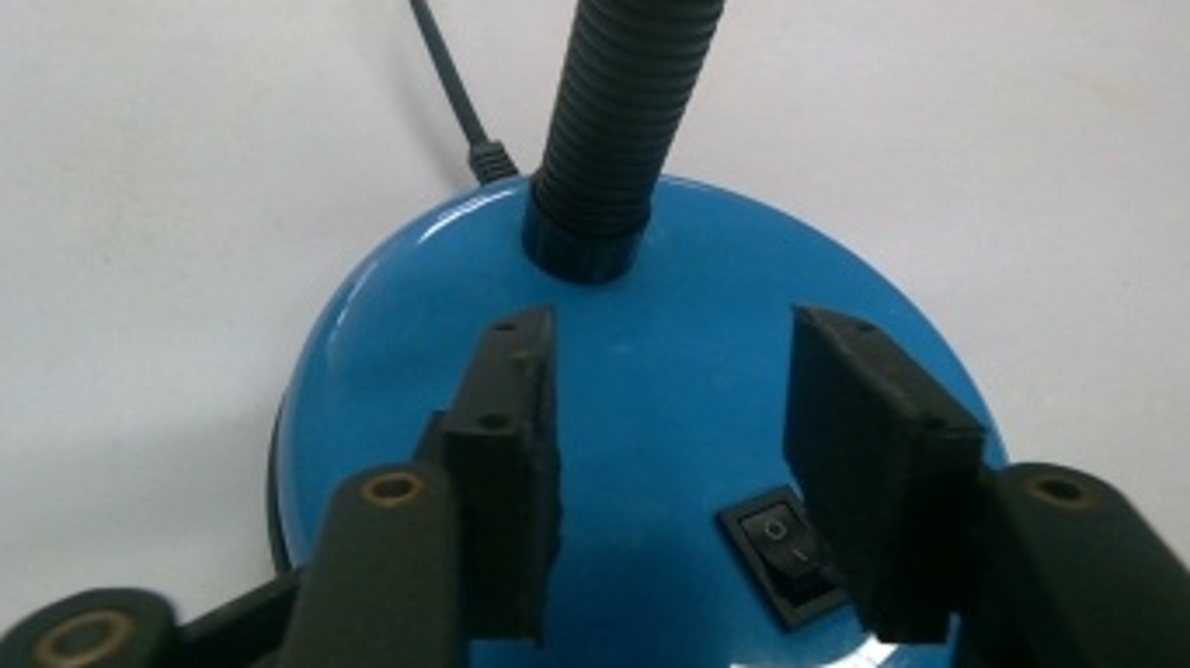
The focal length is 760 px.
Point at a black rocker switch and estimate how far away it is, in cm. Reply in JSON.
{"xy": [763, 523], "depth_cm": 12.2}
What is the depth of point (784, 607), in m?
0.11
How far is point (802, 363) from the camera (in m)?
0.10
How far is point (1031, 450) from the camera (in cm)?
17.8
